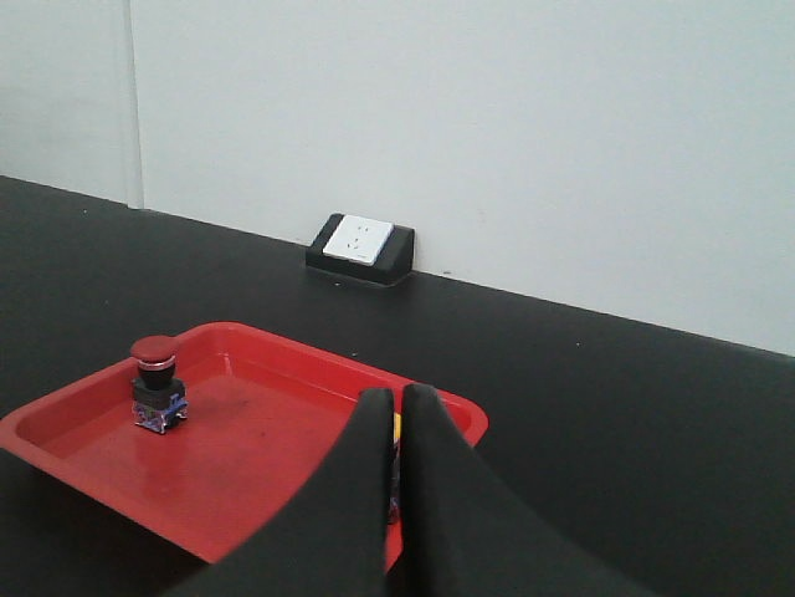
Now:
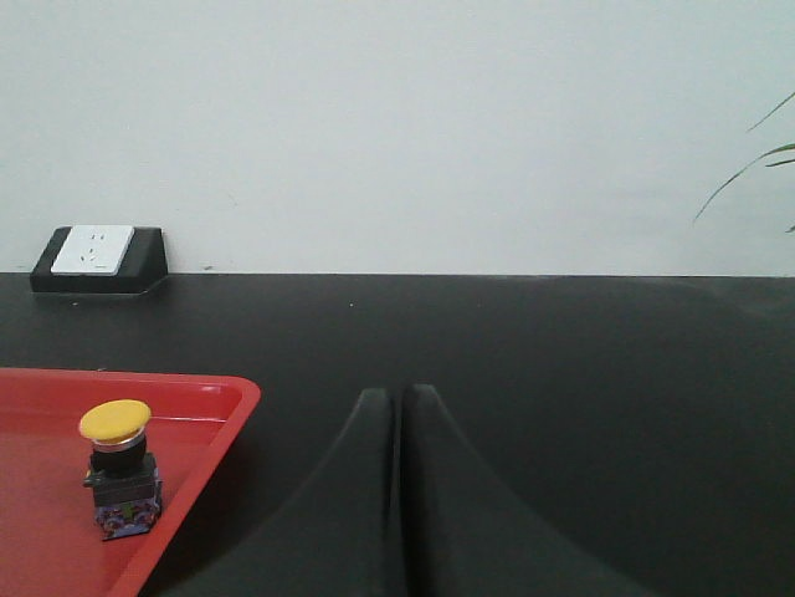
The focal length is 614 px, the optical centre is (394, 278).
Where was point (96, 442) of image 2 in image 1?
hidden
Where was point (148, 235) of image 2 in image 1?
[404, 235]
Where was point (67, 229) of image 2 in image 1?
[340, 216]
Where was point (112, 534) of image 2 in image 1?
hidden
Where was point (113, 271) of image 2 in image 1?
[371, 262]
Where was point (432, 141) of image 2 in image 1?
[702, 193]
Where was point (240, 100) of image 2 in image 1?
[511, 126]
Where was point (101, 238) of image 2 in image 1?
[365, 230]
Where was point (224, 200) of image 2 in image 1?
[475, 215]
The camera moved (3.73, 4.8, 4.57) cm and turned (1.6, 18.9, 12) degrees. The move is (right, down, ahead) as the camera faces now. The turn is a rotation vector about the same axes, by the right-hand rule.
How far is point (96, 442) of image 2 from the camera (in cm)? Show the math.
Match in image 1: hidden, so can't triangulate
Estimated depth ~ 35.7 cm
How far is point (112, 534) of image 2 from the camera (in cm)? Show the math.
Match in image 1: hidden, so can't triangulate
Estimated depth ~ 37.5 cm
